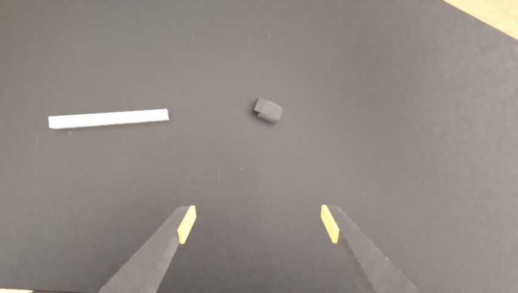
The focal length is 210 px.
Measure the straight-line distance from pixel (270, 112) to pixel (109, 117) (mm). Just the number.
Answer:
199
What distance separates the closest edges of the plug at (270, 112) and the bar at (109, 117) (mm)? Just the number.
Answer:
112
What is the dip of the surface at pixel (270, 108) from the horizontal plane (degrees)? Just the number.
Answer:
1
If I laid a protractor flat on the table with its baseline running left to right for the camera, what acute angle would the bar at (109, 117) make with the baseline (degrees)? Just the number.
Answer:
8
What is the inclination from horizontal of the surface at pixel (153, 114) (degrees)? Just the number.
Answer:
0
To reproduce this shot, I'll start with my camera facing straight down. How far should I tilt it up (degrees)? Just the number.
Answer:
16
